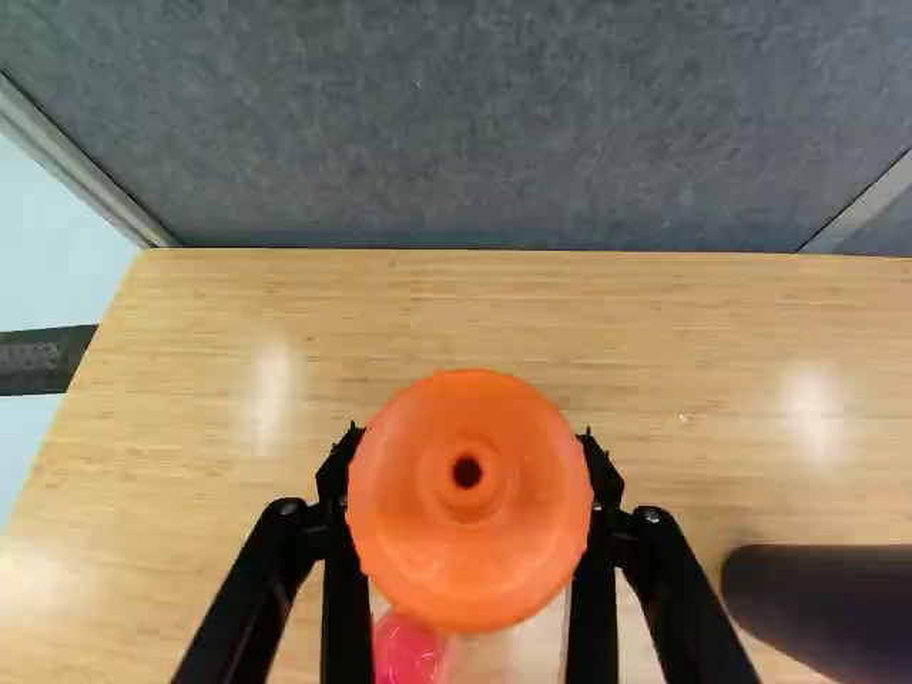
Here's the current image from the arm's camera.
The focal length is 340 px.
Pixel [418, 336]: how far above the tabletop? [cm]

It's 0.0 centimeters up.

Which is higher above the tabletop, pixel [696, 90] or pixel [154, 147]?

It's pixel [696, 90].

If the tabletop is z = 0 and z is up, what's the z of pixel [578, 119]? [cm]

Its height is 13.7 centimeters.

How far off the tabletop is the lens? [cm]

The camera is at 33.0 centimeters.

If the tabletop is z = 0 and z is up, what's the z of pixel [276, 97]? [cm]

It's 16.2 centimeters up.

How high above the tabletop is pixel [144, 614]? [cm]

It's 0.0 centimeters up.

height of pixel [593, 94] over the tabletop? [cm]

It's 15.7 centimeters up.

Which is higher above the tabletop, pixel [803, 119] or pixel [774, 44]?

Pixel [774, 44] is higher.

